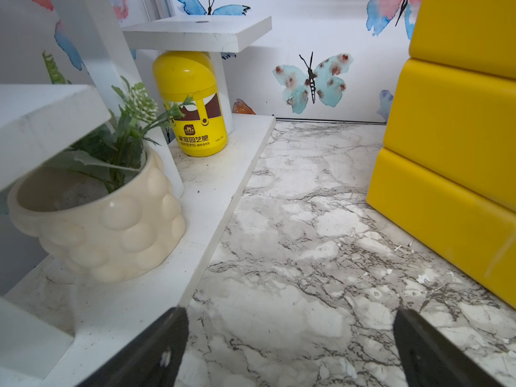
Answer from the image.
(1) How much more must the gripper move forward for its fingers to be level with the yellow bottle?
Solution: Approximately 22.8 centimetres
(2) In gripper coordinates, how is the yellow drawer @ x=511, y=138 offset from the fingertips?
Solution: 14.0 centimetres to the right, 5.4 centimetres up, 7.7 centimetres forward
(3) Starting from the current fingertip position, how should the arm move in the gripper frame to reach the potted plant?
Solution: 13.1 centimetres to the left, 1.2 centimetres up, 7.0 centimetres forward
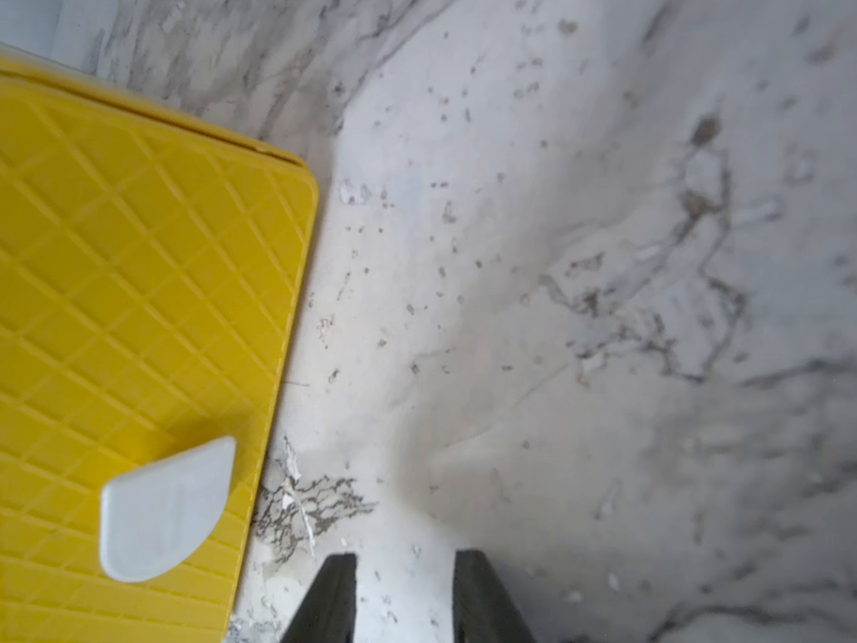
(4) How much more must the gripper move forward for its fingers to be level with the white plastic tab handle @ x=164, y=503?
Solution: Approximately 1.7 centimetres
